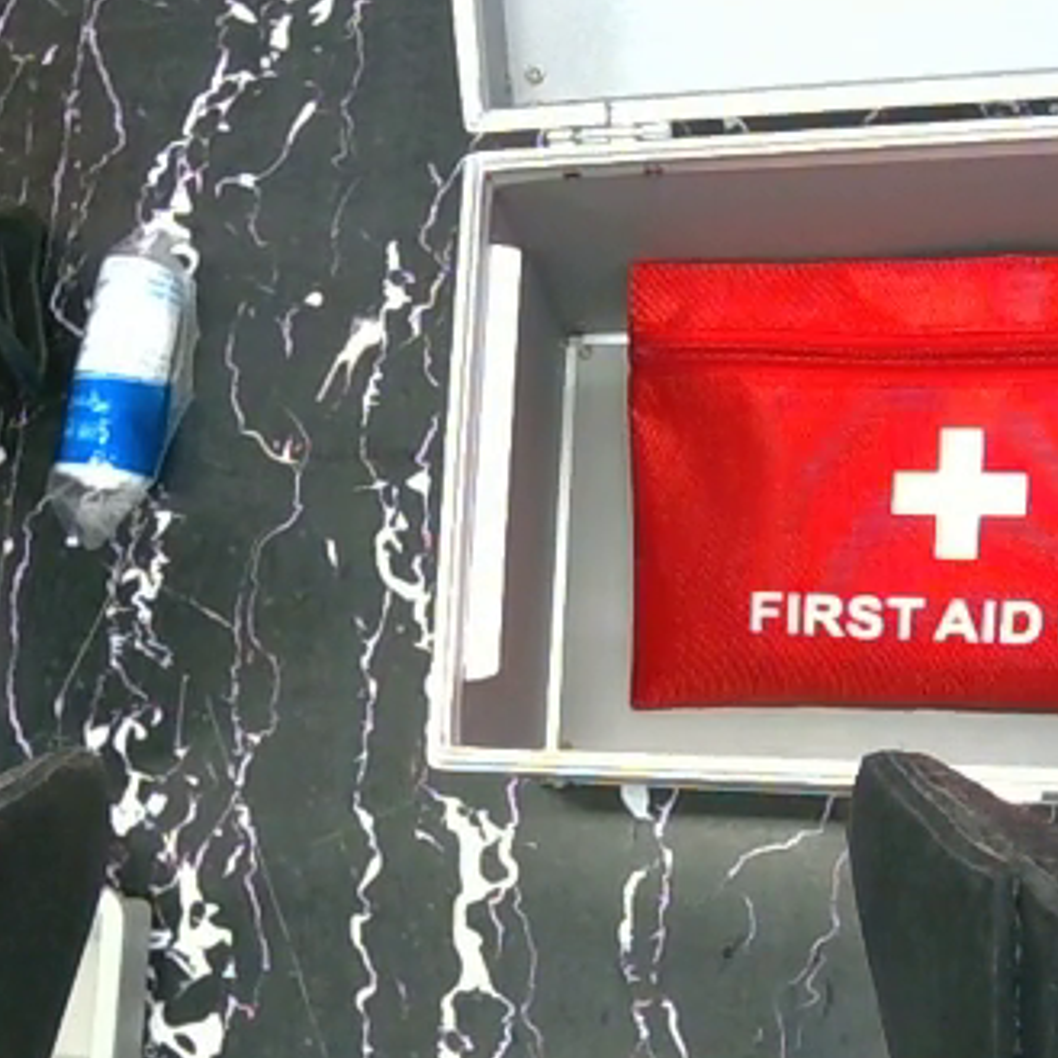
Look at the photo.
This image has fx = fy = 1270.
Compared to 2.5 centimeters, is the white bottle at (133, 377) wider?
Yes
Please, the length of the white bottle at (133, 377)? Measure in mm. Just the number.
126
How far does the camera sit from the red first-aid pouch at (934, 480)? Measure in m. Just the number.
0.358
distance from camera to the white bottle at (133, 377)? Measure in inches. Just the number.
17.5
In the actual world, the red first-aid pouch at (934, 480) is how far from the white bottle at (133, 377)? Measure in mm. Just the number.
274
